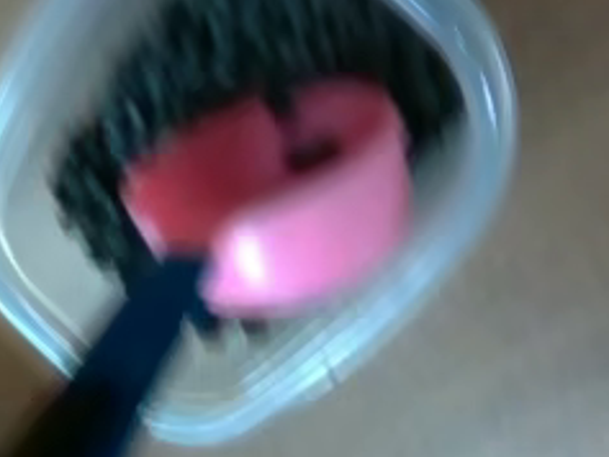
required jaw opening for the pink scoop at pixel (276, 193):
7 cm
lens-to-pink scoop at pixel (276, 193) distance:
21 cm
